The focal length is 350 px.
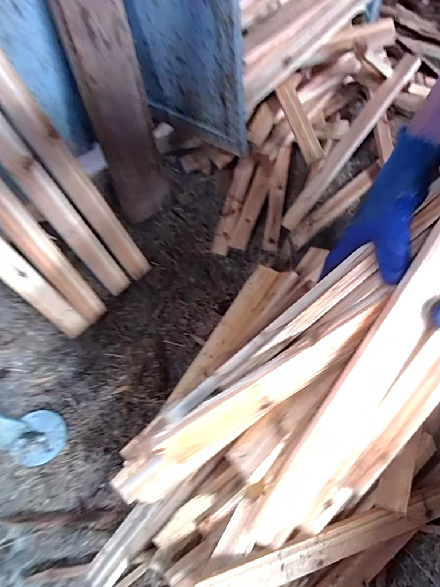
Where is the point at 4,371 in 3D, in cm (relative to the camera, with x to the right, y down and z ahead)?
(-47.1, 18.4, 80.5)

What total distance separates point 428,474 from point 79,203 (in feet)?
2.84

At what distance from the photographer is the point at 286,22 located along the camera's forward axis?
2.775 ft

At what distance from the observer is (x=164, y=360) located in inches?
30.93

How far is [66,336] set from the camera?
834mm

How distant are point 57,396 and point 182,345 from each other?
0.29m

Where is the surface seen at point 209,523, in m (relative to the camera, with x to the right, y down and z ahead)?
(-0.017, 0.385, 0.523)

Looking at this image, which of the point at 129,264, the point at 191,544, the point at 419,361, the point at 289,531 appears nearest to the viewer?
the point at 419,361

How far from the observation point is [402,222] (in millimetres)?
345

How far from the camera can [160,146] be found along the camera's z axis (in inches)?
42.33

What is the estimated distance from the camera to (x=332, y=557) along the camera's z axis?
48.3 cm

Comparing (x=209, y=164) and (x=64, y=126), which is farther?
(x=209, y=164)

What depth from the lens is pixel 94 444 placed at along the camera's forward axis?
70.2cm

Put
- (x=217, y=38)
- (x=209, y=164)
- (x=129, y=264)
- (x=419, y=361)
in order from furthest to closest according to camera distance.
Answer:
1. (x=209, y=164)
2. (x=129, y=264)
3. (x=217, y=38)
4. (x=419, y=361)

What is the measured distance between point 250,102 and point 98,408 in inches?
29.63

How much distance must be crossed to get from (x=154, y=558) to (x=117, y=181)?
78.6 cm

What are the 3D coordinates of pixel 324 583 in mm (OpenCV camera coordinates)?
(180, 503, 504)

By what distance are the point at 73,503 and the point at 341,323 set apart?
2.099 feet

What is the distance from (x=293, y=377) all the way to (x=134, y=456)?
0.37 metres

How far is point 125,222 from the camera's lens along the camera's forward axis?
943 mm

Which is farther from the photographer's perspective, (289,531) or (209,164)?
(209,164)

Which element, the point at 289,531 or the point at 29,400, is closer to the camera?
the point at 289,531

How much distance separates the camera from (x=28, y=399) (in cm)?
77.2
